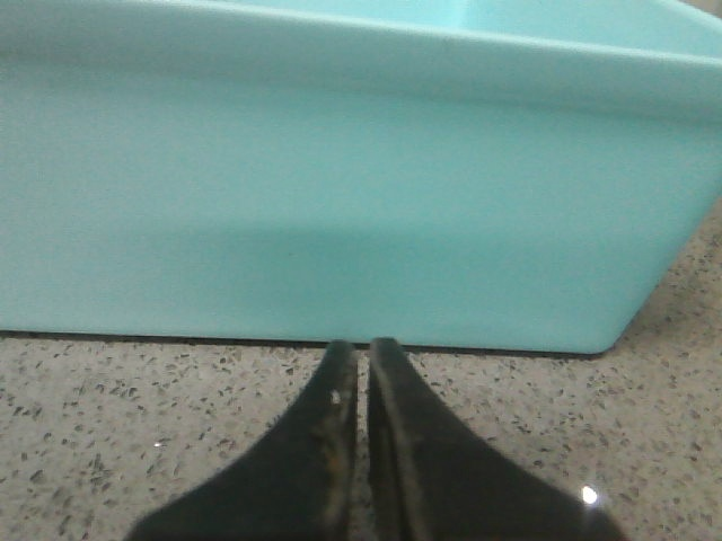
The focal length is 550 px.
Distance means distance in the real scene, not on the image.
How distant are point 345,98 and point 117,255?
2.88 inches

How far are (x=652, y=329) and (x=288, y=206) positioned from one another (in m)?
0.151

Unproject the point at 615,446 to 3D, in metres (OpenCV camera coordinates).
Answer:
(0.074, 0.058, 0.164)

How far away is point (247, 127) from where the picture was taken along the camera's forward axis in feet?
0.410

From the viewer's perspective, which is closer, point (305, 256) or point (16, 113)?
point (16, 113)

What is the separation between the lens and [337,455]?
0.227 feet

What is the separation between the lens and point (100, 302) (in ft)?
0.513

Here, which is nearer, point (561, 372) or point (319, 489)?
point (319, 489)

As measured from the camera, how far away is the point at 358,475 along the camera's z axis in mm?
101

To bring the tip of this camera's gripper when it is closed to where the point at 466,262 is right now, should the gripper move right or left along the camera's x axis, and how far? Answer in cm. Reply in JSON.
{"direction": "right", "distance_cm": 2.9}

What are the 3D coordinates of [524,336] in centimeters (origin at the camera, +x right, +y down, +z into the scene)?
(5.1, 2.8, 17.6)

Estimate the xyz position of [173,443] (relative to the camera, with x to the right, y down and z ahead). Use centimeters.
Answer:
(-4.9, 5.1, 14.6)

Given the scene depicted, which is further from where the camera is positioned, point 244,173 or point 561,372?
point 561,372

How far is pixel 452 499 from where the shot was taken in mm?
57

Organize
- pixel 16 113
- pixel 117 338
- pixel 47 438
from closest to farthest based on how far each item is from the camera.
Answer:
1. pixel 16 113
2. pixel 47 438
3. pixel 117 338

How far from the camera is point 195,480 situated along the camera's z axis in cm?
13.9

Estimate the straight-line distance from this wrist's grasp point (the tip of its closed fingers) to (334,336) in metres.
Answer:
0.055

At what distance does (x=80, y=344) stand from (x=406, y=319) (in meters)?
0.098

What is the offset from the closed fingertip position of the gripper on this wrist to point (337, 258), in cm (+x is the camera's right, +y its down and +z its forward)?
(-0.6, -3.0, 3.4)

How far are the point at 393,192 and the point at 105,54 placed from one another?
0.069 m

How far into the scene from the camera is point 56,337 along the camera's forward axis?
16.8cm

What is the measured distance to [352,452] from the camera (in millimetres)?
78

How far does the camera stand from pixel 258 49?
114 millimetres

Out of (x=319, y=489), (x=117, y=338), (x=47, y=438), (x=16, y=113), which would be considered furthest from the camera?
(x=117, y=338)

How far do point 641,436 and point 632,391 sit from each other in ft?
0.059

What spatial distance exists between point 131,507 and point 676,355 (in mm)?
181

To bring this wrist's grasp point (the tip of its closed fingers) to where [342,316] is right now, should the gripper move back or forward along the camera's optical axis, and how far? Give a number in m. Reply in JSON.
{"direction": "forward", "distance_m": 0.049}
